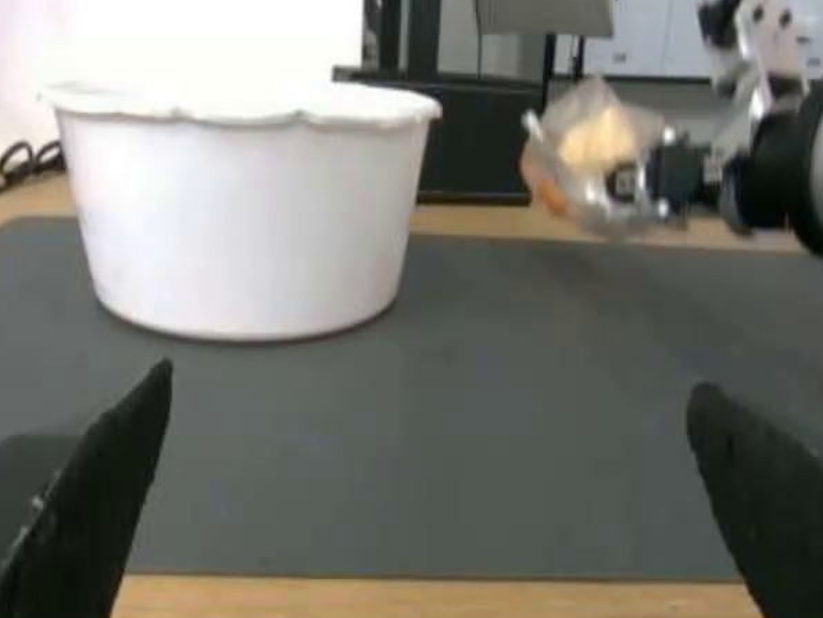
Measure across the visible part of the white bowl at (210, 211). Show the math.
Real span ≈ 18.7 cm
Edges: (78, 211), (411, 211)
Span in pixels = 411 - 78 = 333 px
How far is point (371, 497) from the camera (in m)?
0.266
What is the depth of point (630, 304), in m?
0.459
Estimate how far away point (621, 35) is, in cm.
268.3
